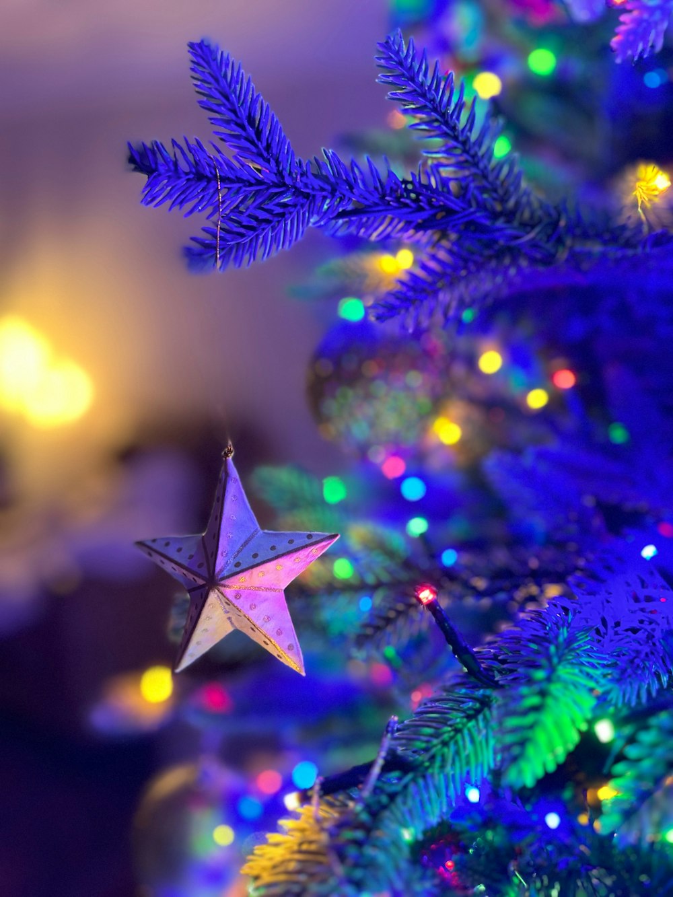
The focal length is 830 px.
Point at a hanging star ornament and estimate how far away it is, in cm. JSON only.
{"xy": [238, 576], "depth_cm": 29.7}
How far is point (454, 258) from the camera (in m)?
0.298
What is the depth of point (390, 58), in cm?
25.8
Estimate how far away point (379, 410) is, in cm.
43.6
